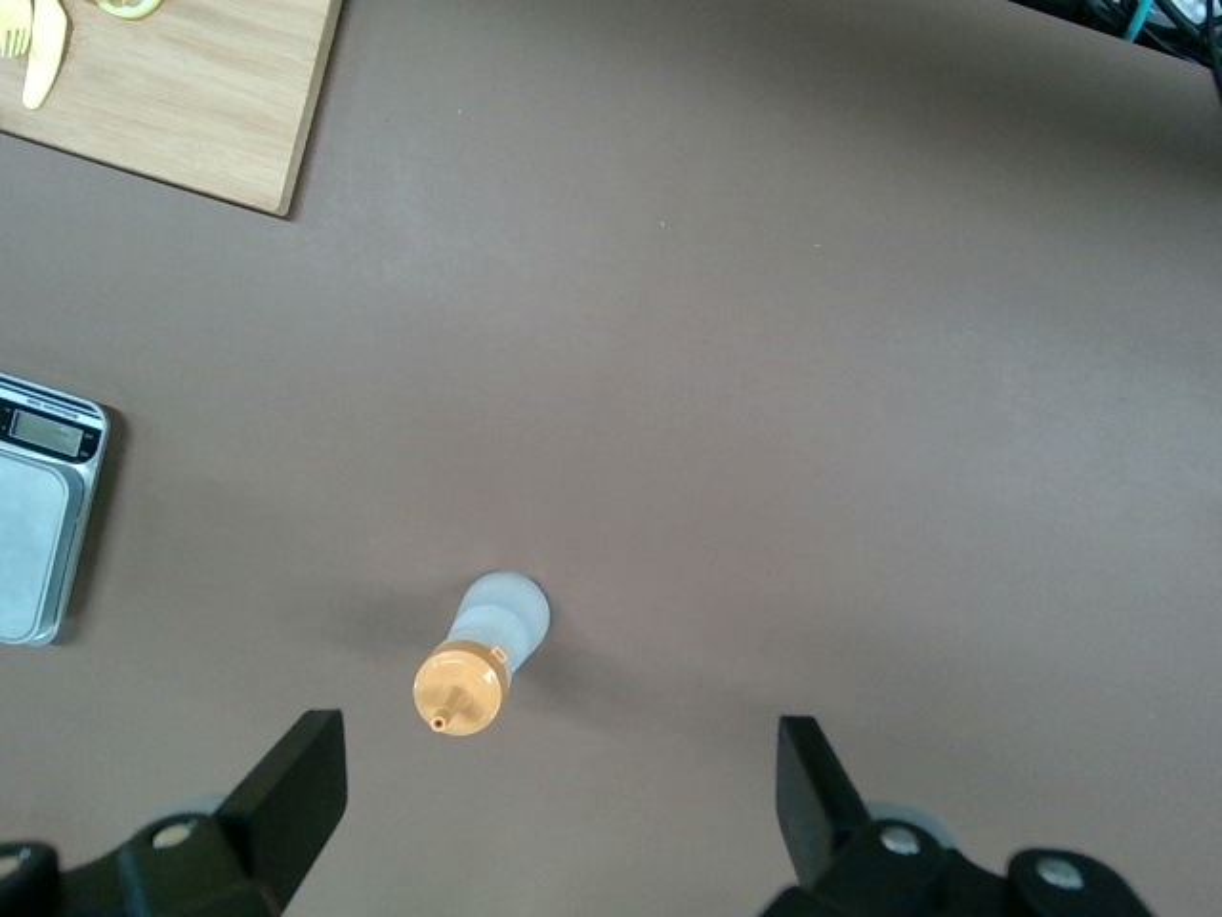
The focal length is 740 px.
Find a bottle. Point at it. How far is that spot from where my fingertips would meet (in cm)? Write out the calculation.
Where the fingertips would meet: pixel (567, 730), depth: about 16.4 cm
Bottle: pixel (503, 619), depth: about 50.4 cm
Ahead = object depth - fingertip depth = 50.4 - 16.4 = 34.0 cm
Right of the fingertips: about -6.6 cm
Down from the fingertips: about 4.8 cm
Straight-line distance = sqrt(ahead^2 + right^2 + down^2) = sqrt(34.0^2 + (-6.6)^2 + 4.8^2) = 35.0 cm
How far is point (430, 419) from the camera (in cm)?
57.9
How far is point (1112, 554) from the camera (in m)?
0.57
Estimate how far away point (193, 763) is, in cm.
61.4
